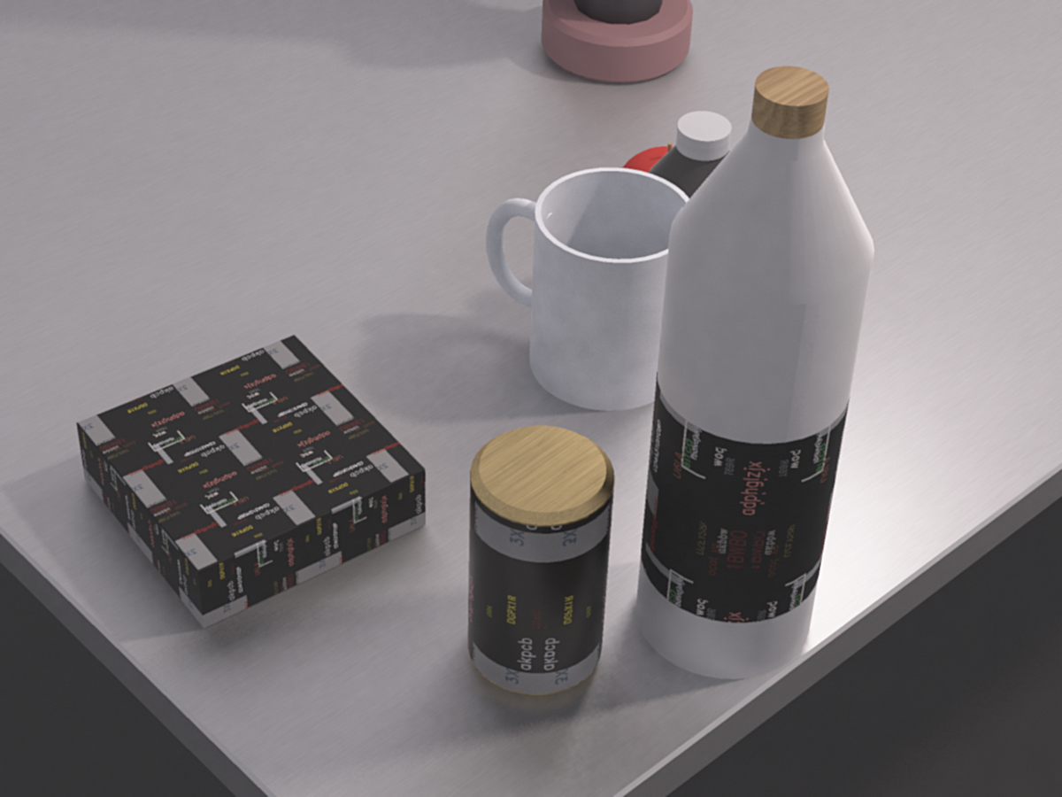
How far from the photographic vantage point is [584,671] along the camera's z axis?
1.00 m

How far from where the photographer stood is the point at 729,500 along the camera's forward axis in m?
0.94

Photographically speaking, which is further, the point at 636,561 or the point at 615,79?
the point at 615,79

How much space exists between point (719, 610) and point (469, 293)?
1.072 feet

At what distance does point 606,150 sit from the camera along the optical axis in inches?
53.36

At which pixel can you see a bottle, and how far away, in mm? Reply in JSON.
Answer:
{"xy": [752, 391], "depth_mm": 893}

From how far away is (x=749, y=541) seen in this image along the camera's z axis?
952mm

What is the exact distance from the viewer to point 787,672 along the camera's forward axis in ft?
3.35

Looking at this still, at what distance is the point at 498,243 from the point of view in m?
1.18

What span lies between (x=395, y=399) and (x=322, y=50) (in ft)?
1.22

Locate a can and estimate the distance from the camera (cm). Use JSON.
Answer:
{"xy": [538, 558], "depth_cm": 93.6}

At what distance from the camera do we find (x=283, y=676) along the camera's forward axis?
100.7 centimetres

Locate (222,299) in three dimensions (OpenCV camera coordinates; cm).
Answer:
(-18.2, -5.8, 122.6)

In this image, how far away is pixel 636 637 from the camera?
40.66 inches

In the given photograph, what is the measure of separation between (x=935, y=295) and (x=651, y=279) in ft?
0.75

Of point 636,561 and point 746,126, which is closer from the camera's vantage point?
point 636,561

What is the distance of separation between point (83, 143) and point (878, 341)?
52.6cm

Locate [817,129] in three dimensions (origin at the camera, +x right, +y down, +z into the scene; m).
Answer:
(0.116, -0.109, 0.845)

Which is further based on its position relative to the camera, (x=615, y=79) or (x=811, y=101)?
(x=615, y=79)
